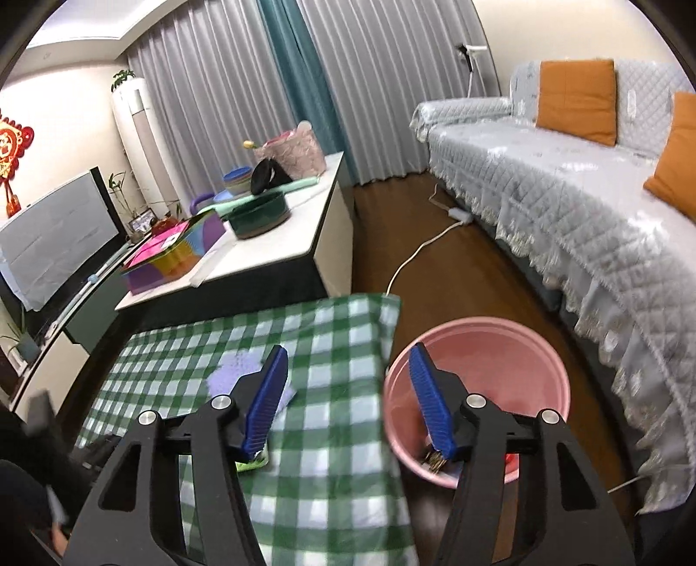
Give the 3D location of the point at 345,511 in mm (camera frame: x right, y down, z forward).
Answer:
(-3, 216, 188)

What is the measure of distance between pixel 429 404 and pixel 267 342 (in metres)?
0.38

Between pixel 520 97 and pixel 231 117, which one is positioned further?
pixel 231 117

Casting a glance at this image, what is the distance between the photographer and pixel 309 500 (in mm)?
206

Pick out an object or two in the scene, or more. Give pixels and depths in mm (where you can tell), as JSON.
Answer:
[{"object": "white cable", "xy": [417, 252]}, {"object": "wrapper", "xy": [252, 465]}, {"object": "multicoloured box", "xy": [173, 255], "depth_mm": 482}, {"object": "dark green bowl", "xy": [258, 215], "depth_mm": 530}, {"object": "pink bin", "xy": [500, 348], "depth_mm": 367}, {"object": "white low cabinet", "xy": [278, 252], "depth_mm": 443}]

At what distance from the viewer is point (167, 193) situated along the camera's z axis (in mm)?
1716

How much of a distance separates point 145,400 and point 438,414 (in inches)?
21.25

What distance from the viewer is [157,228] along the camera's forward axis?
595 mm

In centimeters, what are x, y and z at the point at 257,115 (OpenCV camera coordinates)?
(-75.4, -142.1, 180.4)

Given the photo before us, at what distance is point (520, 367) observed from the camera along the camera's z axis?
1.125ft

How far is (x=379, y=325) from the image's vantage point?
0.40m

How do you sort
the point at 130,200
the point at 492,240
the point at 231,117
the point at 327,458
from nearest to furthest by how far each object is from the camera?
the point at 327,458
the point at 492,240
the point at 130,200
the point at 231,117

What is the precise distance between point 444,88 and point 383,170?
0.93 meters

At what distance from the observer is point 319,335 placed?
40.4cm

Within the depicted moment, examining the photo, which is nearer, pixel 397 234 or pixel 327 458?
pixel 327 458

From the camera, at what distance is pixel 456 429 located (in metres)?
0.07

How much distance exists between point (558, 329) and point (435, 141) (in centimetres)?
117.8

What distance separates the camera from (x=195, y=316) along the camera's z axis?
511 mm
